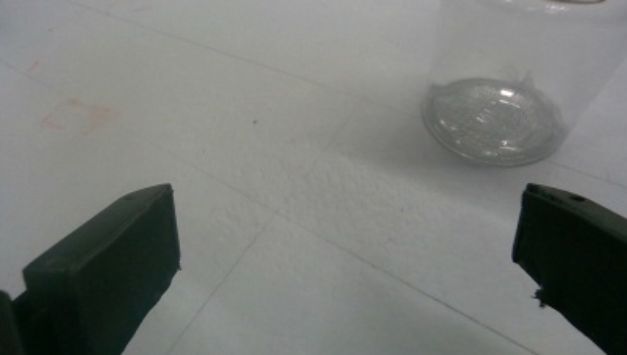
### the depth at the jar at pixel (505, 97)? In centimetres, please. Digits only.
20.3

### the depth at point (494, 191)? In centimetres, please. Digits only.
17.0

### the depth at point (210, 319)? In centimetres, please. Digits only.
14.8

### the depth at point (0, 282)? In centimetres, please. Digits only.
16.9

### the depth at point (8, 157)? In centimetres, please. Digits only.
22.0

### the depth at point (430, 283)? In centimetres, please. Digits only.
14.7

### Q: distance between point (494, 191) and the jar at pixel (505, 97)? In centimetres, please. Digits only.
6.9

